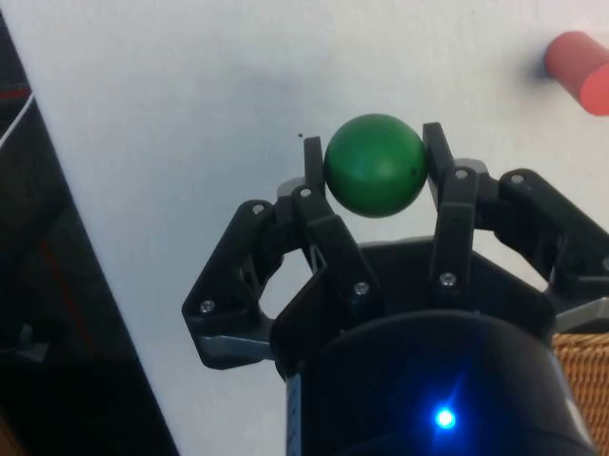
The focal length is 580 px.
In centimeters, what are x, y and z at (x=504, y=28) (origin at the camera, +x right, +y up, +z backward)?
(11.2, 11.9, -33.1)

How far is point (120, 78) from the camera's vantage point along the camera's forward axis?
1.186 ft

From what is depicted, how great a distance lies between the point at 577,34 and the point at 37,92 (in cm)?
32.6

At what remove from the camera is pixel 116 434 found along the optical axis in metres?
1.69

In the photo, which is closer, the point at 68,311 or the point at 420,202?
the point at 420,202

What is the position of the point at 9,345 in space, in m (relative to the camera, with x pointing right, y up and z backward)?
(-0.831, -0.300, -1.633)

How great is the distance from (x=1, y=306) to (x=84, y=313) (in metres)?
0.22

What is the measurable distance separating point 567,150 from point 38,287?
4.731ft

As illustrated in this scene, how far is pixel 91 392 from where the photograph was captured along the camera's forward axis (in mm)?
1677

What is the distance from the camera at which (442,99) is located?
35.7cm

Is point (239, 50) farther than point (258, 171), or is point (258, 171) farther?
point (258, 171)

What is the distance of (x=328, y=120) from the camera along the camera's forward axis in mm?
369

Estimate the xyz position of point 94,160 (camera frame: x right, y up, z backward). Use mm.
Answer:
(-144, 53, -396)

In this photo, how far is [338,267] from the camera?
0.14 m

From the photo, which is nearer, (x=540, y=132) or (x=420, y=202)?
(x=540, y=132)

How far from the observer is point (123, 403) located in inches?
65.58

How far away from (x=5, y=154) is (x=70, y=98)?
109.8cm

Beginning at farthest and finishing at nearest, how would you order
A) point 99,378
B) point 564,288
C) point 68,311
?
point 99,378 → point 68,311 → point 564,288

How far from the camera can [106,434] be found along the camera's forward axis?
1701 millimetres

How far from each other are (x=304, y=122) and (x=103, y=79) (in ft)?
0.42

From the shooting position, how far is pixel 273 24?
0.34 metres

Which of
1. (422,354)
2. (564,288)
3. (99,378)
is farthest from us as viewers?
(99,378)

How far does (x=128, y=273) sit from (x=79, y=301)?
1.18 meters
